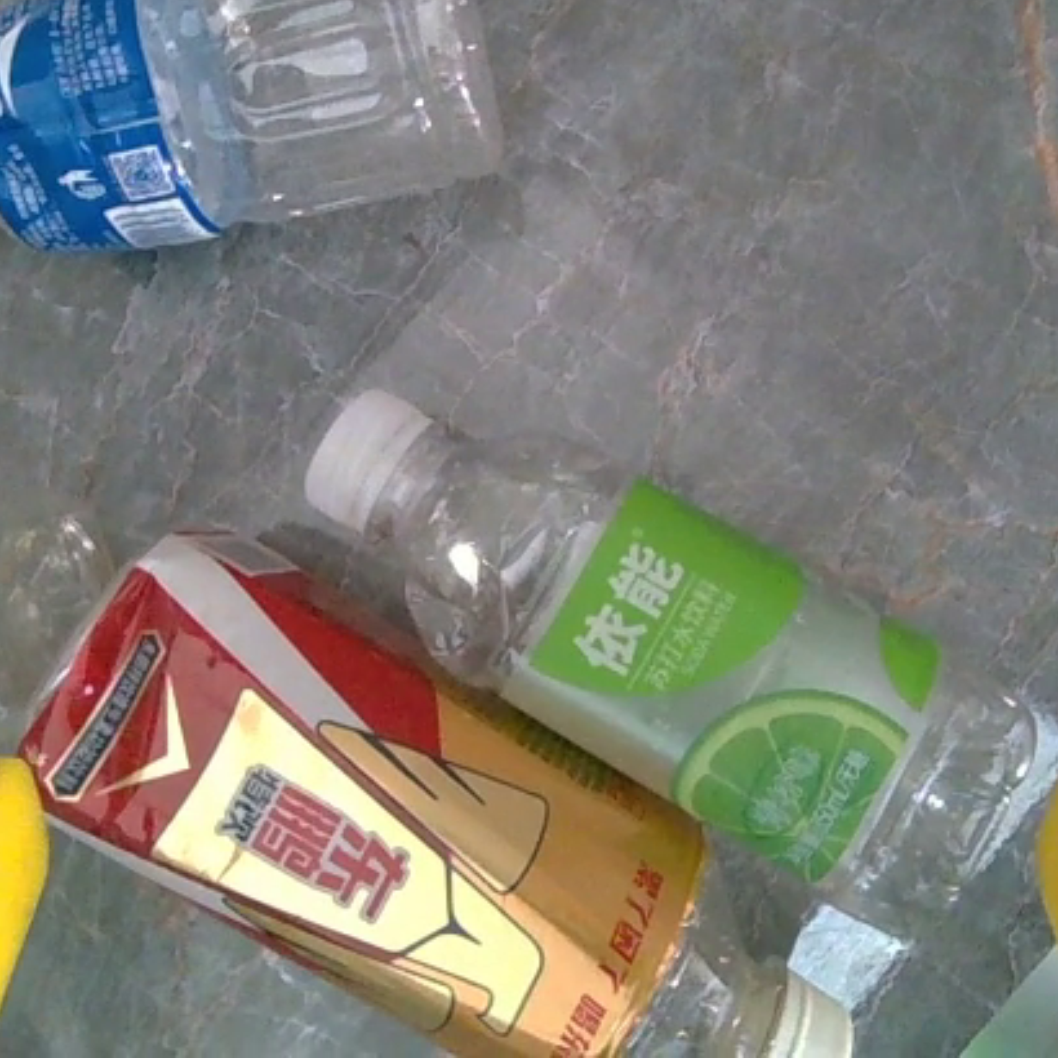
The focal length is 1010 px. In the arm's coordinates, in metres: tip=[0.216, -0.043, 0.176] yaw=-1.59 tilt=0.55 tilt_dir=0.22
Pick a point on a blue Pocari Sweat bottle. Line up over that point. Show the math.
Blue Pocari Sweat bottle: pixel (169, 89)
Spot straight below the gripper: (621, 650)
Gap right in the picture ≈ -0.100 m
Gap up in the picture ≈ 0.122 m
Picture right, in the arm's axes = (cos(yaw), sin(yaw)) = (cos(-1.59), sin(-1.59)) = (-0.019, -1.000)
Picture up, in the arm's axes = (-sin(yaw), cos(yaw)) = (1.000, -0.019)
Move = gap right × picture right + gap up × picture up = -0.100 × (-0.019, -1.000) + 0.122 × (1.000, -0.019) = (0.124, 0.098) m
Target = tip + move = (0.216, -0.043) + (0.124, 0.098) = (0.340, 0.055) m
Length of the move = √(0.124² + 0.098²) = 0.158 m
Lined up before moving (within 0.02 m)? 0.158 ≥ 0.02, so no
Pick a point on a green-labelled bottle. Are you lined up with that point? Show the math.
Green-labelled bottle: pixel (698, 685)
Spot straight below the gripper: (621, 650)
Gap right in the picture ≈ 0.015 m
Gap up in the picture ≈ -0.007 m
Picture right, in the arm's axes = (cos(yaw), sin(yaw)) = (cos(-1.59), sin(-1.59)) = (-0.019, -1.000)
Picture up, in the arm's axes = (-sin(yaw), cos(yaw)) = (1.000, -0.019)
Move = gap right × picture right + gap up × picture up = 0.015 × (-0.019, -1.000) + (-0.007) × (1.000, -0.019) = (-0.007, -0.015) m
Target = tip + move = (0.216, -0.043) + (-0.007, -0.015) = (0.209, -0.058) m
Length of the move = √((-0.007)² + (-0.015)²) = 0.017 m
Lined up (within 0.02 m)? 0.017 < 0.02, so yes
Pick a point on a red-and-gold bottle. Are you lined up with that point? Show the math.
Red-and-gold bottle: pixel (375, 855)
Spot straight below the gripper: (621, 650)
Gap right in the picture ≈ -0.047 m
Gap up in the picture ≈ -0.040 m
Picture right, in the arm's axes = (cos(yaw), sin(yaw)) = (cos(-1.59), sin(-1.59)) = (-0.019, -1.000)
Picture up, in the arm's axes = (-sin(yaw), cos(yaw)) = (1.000, -0.019)
Move = gap right × picture right + gap up × picture up = -0.047 × (-0.019, -1.000) + (-0.040) × (1.000, -0.019) = (-0.039, 0.048) m
Target = tip + move = (0.216, -0.043) + (-0.039, 0.048) = (0.177, 0.005) m
Length of the move = √((-0.039)² + 0.048²) = 0.062 m
Lined up (within 0.02 m)? 0.062 ≥ 0.02, so no
